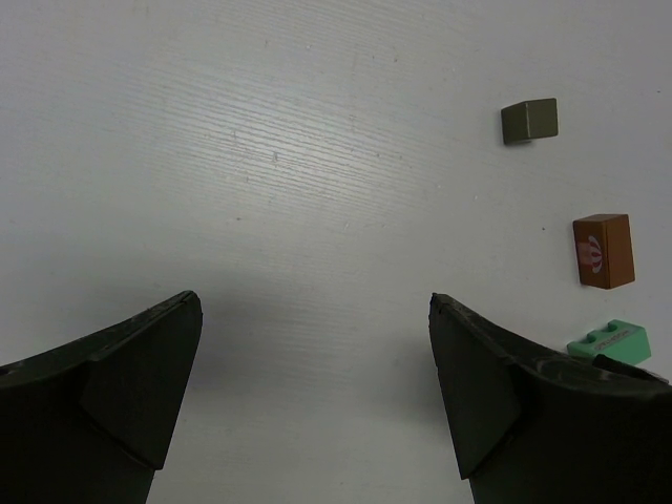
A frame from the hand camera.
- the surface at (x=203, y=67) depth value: 28.4 cm.
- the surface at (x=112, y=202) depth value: 28.1 cm.
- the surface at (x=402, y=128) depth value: 32.1 cm.
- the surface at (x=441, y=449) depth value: 36.1 cm.
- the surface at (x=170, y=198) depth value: 28.8 cm.
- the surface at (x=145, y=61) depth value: 27.5 cm.
